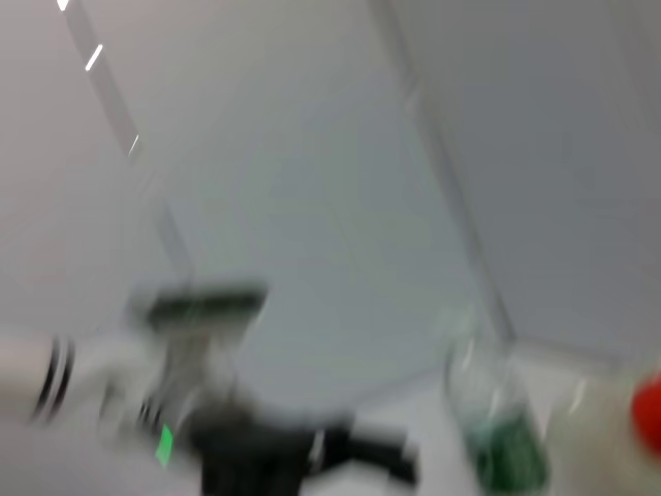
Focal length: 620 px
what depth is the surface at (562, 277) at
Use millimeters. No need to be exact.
803
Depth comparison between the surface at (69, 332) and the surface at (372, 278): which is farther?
surface at (372, 278)
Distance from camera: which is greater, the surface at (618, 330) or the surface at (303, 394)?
surface at (303, 394)
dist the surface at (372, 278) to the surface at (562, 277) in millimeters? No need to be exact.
256
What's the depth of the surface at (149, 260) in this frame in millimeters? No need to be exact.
816
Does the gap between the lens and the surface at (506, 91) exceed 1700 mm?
No.
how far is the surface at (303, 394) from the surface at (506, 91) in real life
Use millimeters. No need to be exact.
486
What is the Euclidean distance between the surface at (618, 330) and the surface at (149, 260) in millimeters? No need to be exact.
583
